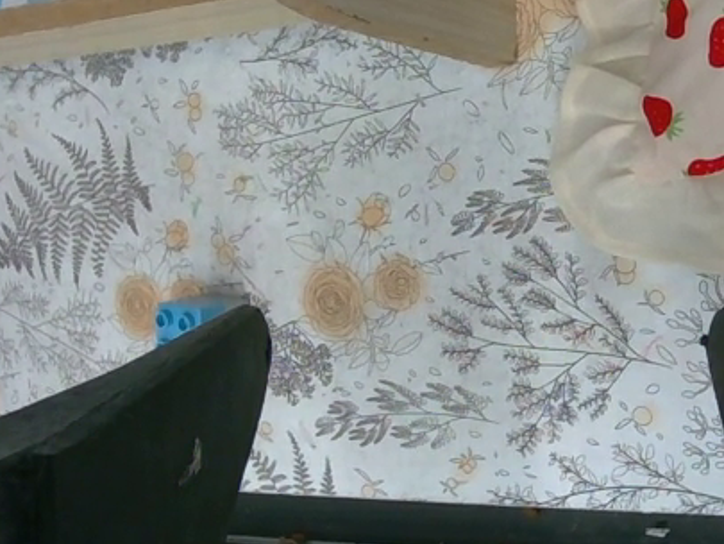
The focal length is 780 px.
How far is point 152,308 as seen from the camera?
504mm

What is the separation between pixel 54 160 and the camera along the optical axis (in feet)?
1.762

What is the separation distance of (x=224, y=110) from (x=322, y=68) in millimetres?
71

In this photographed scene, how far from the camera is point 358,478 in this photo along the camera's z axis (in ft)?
1.422

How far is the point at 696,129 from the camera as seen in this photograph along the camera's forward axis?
0.888 feet

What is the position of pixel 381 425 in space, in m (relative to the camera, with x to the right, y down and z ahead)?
(0.012, 0.081, 0.420)

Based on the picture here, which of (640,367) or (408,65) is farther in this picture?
(408,65)

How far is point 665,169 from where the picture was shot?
0.289m

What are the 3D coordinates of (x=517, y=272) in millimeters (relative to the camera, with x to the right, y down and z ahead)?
(75, 0, 366)

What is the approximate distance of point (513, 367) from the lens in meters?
0.373

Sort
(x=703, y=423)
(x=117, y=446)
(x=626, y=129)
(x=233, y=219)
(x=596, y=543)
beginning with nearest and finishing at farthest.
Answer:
(x=117, y=446), (x=626, y=129), (x=703, y=423), (x=596, y=543), (x=233, y=219)

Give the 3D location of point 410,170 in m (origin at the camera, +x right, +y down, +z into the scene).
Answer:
(0.025, -0.051, 0.391)

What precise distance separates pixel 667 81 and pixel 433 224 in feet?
0.480

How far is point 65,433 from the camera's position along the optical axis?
0.294 ft

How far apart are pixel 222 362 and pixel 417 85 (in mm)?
280

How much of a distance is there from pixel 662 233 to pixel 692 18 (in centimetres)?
8.6

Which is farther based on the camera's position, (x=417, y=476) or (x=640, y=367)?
(x=417, y=476)

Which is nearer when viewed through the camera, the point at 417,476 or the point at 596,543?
the point at 596,543

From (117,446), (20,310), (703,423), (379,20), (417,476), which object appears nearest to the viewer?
(117,446)

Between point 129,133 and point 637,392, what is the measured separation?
338 mm

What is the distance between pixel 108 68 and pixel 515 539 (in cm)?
36.5

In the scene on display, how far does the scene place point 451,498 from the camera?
402mm

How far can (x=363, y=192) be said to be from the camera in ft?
1.340
